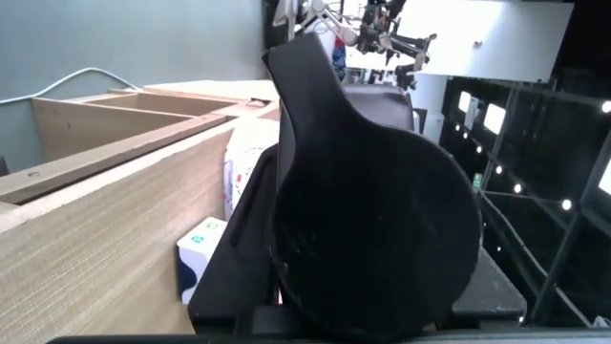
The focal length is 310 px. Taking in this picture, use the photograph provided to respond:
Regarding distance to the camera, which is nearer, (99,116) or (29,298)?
(29,298)

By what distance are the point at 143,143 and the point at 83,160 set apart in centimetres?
9.7

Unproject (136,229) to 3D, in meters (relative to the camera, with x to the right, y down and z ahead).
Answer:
(-0.205, 0.072, 0.373)

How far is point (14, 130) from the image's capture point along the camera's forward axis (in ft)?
2.80

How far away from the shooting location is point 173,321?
48.7 cm

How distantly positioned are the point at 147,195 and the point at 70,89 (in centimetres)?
89.7

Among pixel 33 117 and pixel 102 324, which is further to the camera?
pixel 33 117

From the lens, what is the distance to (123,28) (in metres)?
1.17

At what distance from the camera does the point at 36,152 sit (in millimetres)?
911

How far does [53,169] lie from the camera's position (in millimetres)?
387

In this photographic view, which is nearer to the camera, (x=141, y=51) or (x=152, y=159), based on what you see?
(x=152, y=159)

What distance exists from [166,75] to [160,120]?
78.1 centimetres

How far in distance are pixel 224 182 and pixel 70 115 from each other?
23.90 inches

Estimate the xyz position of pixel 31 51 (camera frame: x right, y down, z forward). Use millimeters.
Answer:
(-783, -338, 881)

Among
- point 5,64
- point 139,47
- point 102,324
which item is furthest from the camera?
point 139,47

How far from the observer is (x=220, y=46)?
6.084ft

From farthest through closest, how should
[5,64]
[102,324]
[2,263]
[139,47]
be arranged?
[139,47]
[5,64]
[102,324]
[2,263]

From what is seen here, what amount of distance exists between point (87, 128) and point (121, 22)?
0.53 meters

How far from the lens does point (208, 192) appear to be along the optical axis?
1.756 feet

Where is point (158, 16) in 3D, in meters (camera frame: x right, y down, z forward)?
(-0.634, -0.653, 1.322)

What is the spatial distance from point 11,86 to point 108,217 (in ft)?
2.74

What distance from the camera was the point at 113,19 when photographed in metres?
1.11

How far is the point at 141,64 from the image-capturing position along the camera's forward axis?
128.7 centimetres
